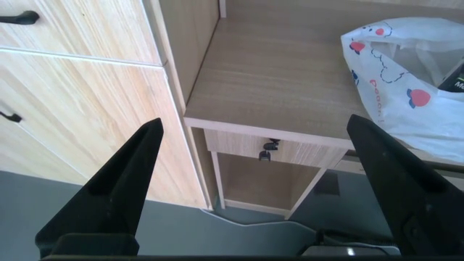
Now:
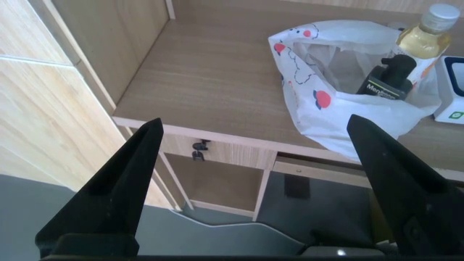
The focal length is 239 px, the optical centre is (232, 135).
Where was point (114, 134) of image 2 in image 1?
[176, 135]
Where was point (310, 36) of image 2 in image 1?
[383, 34]
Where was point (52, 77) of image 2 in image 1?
[133, 78]
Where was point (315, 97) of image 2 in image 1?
[409, 96]
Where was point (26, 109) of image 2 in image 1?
[89, 110]
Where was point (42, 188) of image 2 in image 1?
[69, 189]
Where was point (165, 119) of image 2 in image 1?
[238, 119]
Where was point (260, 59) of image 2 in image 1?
[320, 57]
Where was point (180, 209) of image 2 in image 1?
[211, 209]
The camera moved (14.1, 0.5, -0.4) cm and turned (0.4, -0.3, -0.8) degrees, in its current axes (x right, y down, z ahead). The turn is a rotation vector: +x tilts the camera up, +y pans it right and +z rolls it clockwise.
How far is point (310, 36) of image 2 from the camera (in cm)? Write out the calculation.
Same point in image 1: (383, 34)
Lens distortion: small
Without the rotation = (383, 34) rotated by (-0.4, 0.3, 0.8) degrees = (386, 38)
Disparity in x = 386 - 310 = 76 px
Pixels from centre = 386 - 232 = 154 px
Depth = (focal length * move right - pixels from centre * move ahead) / disparity = (239 * 14.1 - 154 * (-0.4)) / 76 = (3369.9 - (-61.6)) / 76 = 3431.5 / 76 = 45.2 cm
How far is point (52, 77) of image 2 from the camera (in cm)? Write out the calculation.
Same point in image 1: (133, 78)
Lens distortion: small
Without the rotation = (133, 78) rotated by (-0.4, 0.3, 0.8) degrees = (135, 79)
Disparity in x = 135 - 52 = 83 px
Pixels from centre = 135 - 232 = -97 px
Depth = (focal length * move right - pixels from centre * move ahead) / disparity = (239 * 14.1 - (-97) * (-0.4)) / 83 = (3369.9 - 38.8) / 83 = 3331.1 / 83 = 40.1 cm
